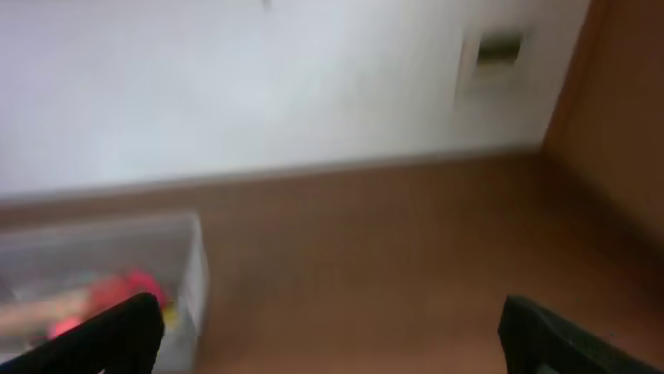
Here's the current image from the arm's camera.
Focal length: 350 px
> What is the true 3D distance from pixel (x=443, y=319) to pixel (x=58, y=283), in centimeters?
It's about 56 centimeters.
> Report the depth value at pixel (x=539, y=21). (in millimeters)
Estimated at 642 millimeters.
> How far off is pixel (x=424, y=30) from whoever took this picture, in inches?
Looks like 25 inches.
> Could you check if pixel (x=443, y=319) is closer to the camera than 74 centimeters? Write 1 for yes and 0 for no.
1
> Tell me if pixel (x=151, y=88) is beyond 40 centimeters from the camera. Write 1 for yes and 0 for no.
1
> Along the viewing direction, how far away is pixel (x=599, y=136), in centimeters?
Roughly 65 centimeters.
